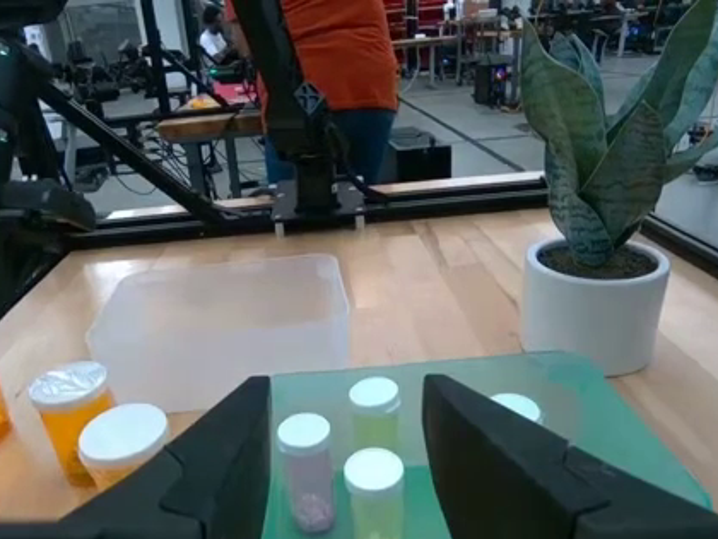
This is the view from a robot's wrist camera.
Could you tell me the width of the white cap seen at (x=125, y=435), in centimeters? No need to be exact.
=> roughly 4 cm
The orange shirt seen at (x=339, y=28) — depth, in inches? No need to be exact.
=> It's about 42 in away.
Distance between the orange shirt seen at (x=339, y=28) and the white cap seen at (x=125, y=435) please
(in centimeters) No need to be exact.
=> Somewhere around 102 cm.
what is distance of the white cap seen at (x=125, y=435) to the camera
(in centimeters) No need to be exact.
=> 27 cm from the camera.
